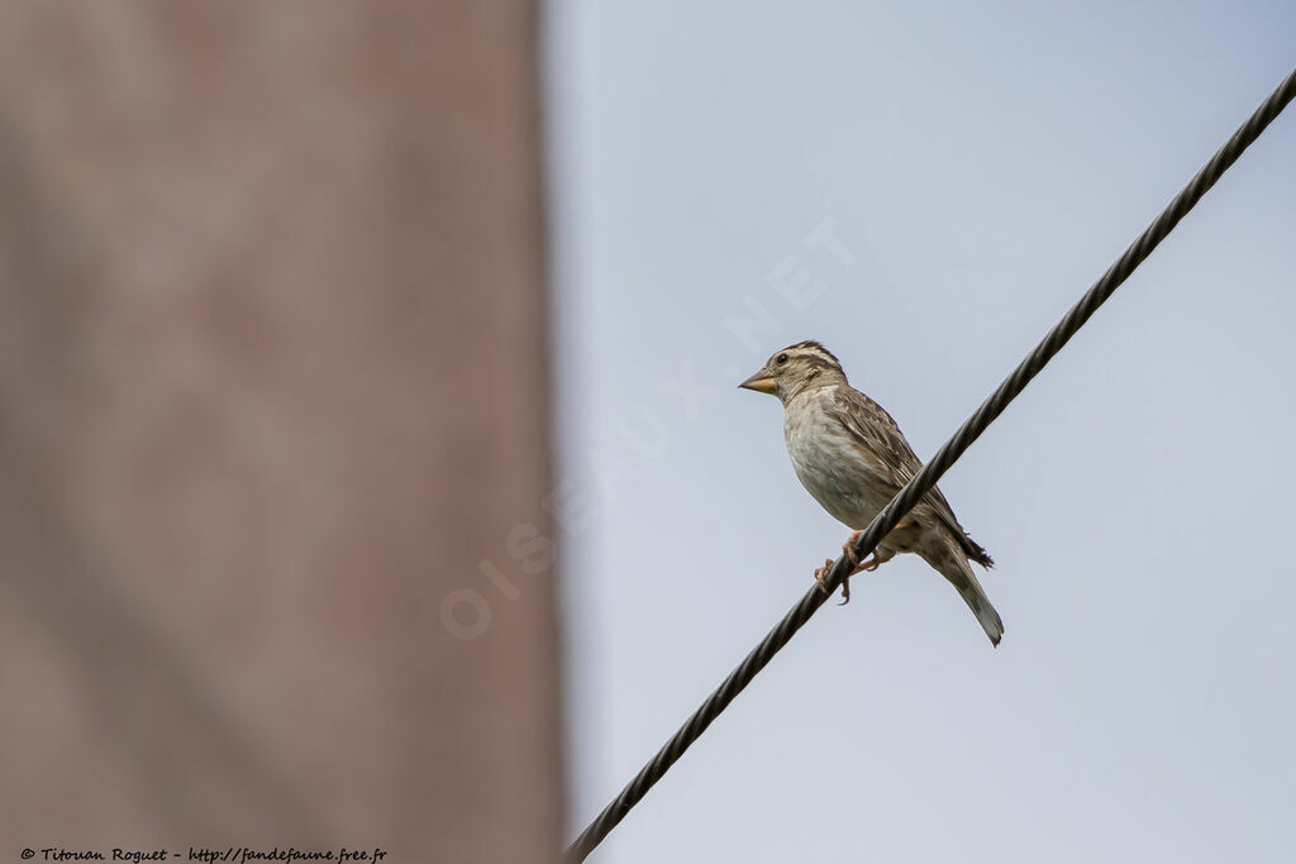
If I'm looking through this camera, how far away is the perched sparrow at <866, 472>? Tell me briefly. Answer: 88.3 centimetres from the camera.
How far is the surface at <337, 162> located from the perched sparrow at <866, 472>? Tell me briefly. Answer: Straight line: 50.8 centimetres.
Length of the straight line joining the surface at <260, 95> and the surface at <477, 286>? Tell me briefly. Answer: 4.8 centimetres
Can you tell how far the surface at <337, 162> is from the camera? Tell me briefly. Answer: It's about 39.6 centimetres away.
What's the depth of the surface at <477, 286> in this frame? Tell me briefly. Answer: 40.1 centimetres from the camera.
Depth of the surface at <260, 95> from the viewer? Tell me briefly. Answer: 39.6 centimetres from the camera.
